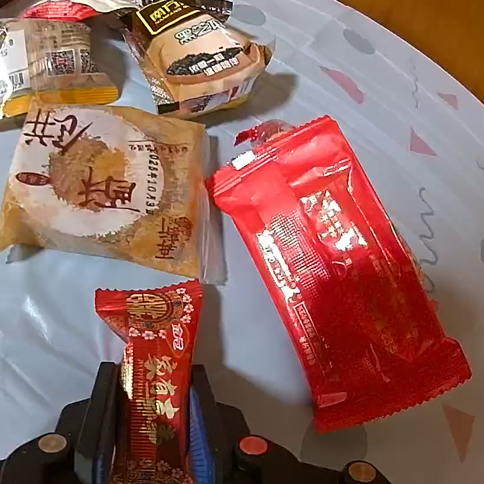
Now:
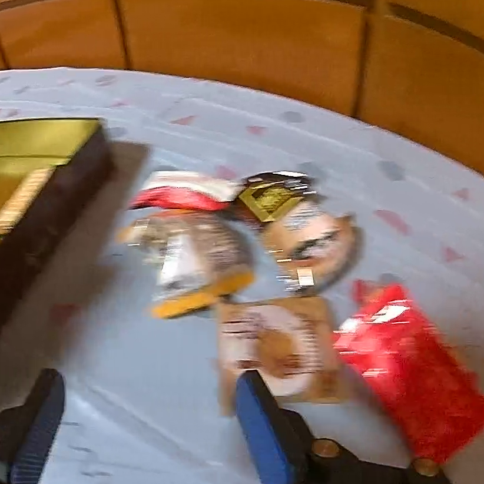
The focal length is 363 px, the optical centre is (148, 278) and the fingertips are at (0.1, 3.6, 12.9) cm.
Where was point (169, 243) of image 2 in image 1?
[4, 41]
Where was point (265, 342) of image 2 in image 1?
[72, 154]
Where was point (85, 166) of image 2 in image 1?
out of view
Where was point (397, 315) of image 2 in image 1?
[321, 157]
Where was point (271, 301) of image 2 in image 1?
[107, 107]
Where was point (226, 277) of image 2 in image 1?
[68, 86]
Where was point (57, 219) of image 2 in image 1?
out of view
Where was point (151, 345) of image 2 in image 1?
out of view
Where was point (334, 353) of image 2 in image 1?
[200, 197]
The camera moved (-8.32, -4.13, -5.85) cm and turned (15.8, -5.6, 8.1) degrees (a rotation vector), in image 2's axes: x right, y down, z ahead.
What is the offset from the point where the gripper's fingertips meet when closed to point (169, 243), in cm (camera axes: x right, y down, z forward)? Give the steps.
Same point in image 1: (4, 41)
Lens distortion: too large to triangulate
Depth ≈ 23.3 cm
Right of the camera = (x - centre x) × depth / focal length = (169 - 148) × 23.3 / 363 = 1.3 cm
Down from the camera = (y - centre y) × depth / focal length = (243 - 278) × 23.3 / 363 = -2.2 cm
Offset = (right, down, depth) - fingertips = (1.3, -2.2, 23.3) - (0.1, 3.6, 12.9) = (1.2, -5.8, 10.4) cm
Between the fingers? no
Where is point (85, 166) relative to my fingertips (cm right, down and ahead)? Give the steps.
Same point in image 1: out of view, so can't triangulate
Depth ≈ 29.6 cm
Right of the camera ≈ -5.5 cm
Down from the camera ≈ -9.6 cm
Offset = (right, down, depth) - fingertips = (-5.5, -9.6, 29.6) - (0.1, 3.6, 12.9) = (-5.6, -13.2, 16.7) cm
Between the fingers? no
